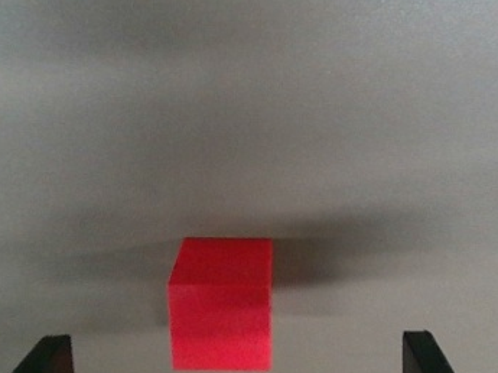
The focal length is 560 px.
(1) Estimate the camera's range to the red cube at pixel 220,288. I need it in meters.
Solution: 0.190 m
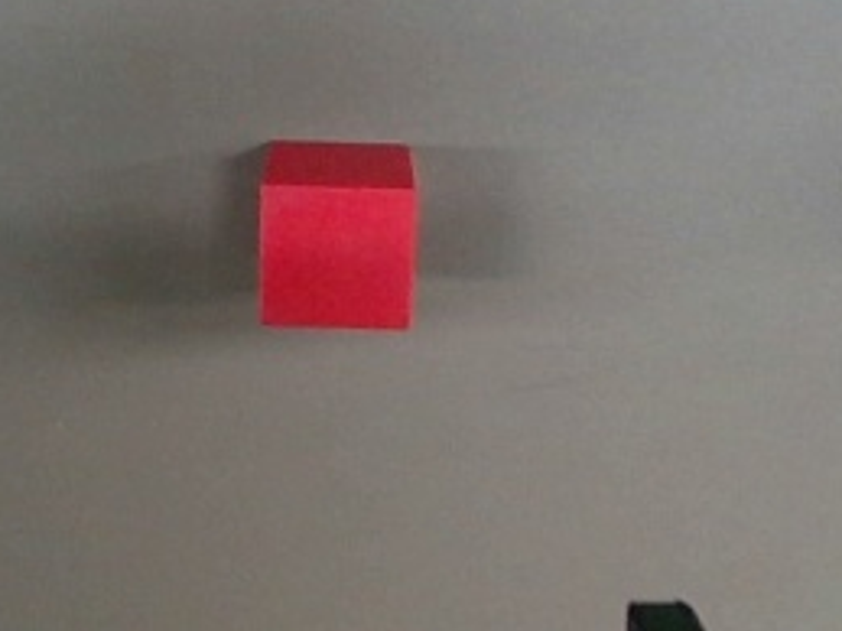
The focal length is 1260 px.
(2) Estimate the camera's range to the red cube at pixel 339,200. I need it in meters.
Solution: 0.285 m
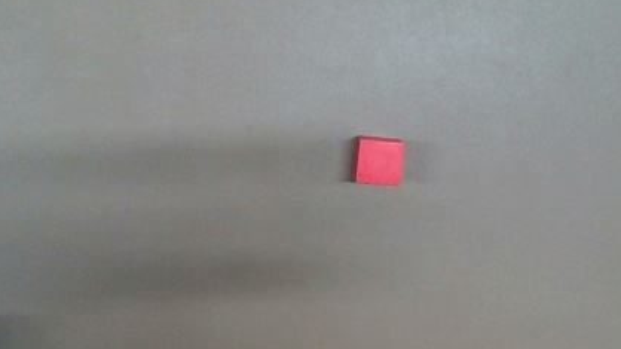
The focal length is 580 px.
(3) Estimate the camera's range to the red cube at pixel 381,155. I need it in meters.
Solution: 0.458 m
